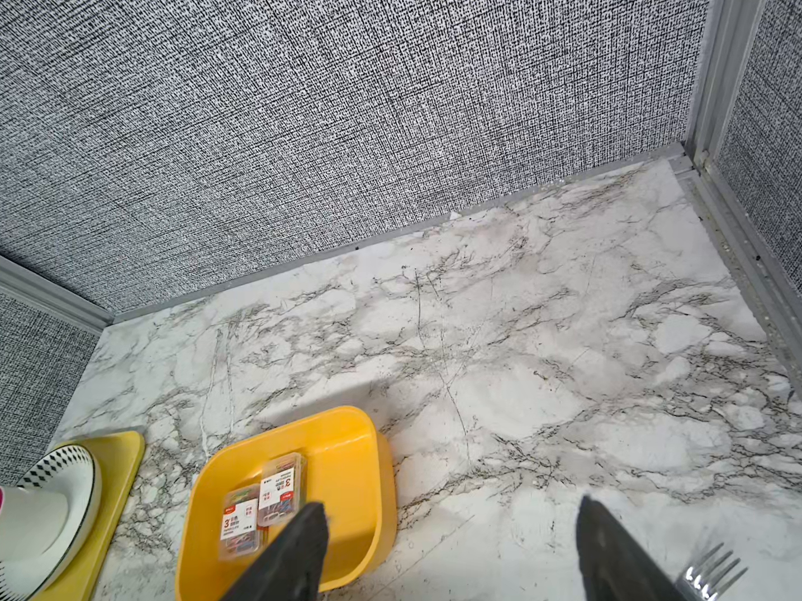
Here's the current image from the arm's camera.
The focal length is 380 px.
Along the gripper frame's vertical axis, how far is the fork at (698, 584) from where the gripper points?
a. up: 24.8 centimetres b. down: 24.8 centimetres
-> b.
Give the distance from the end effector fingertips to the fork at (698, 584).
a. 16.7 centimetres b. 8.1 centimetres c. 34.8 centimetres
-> c.
